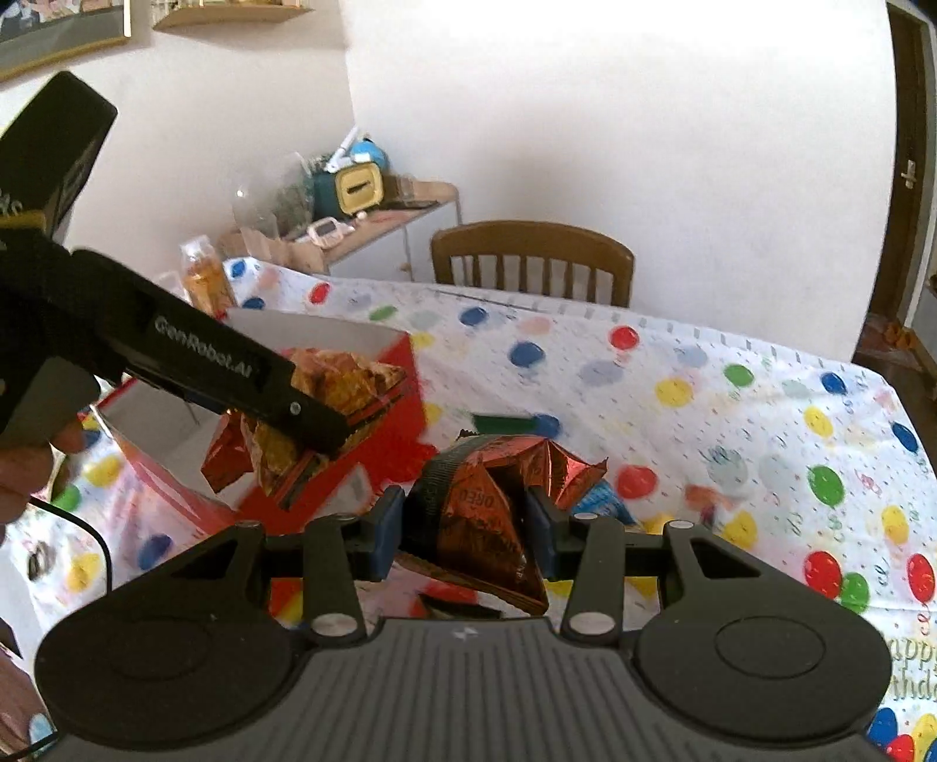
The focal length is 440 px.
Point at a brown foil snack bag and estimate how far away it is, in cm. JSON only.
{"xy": [463, 519], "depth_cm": 11.8}
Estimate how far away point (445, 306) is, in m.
0.625
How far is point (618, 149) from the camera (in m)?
0.949
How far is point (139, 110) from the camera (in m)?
0.591
